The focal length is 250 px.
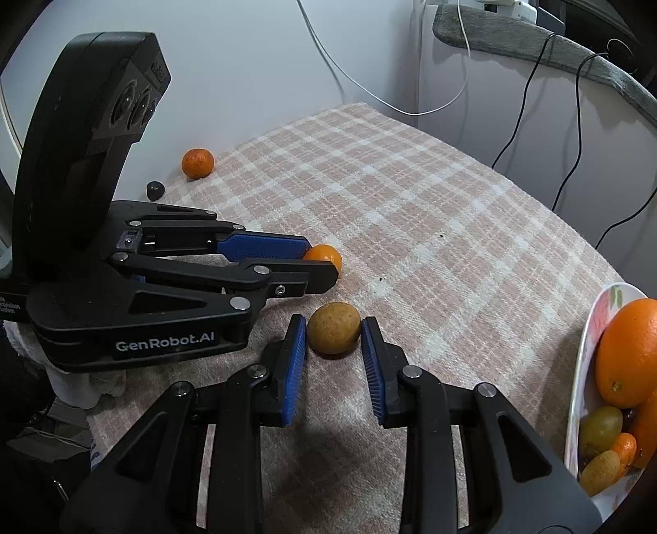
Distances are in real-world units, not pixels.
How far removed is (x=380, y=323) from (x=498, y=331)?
7.3 cm

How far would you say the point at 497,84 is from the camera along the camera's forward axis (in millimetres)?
262

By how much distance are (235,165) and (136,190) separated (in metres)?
0.139

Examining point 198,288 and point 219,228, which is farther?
point 219,228

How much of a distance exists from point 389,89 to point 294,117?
20.0 centimetres

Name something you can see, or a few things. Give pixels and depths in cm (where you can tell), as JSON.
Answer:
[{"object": "mandarin", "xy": [198, 163], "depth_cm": 23.7}, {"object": "round brown fruit", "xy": [334, 329], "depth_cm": 11.2}, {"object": "orange fruit", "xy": [329, 255], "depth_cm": 14.7}, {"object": "white bowl", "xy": [583, 370]}]

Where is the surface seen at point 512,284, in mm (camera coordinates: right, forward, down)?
(123, 138, 17)

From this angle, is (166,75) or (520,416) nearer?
(520,416)

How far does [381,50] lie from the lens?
30.7cm

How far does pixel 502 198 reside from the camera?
186mm

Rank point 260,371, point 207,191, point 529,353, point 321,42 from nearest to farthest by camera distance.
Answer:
1. point 260,371
2. point 529,353
3. point 207,191
4. point 321,42

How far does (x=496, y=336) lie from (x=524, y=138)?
1.190 ft

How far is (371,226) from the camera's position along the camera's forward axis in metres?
0.181

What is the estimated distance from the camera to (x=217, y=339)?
0.242ft

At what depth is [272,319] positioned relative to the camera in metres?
0.141

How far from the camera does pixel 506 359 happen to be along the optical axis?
111mm

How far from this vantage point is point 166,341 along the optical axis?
0.199ft

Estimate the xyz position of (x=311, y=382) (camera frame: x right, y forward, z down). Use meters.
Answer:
(-0.010, 0.118, 0.062)
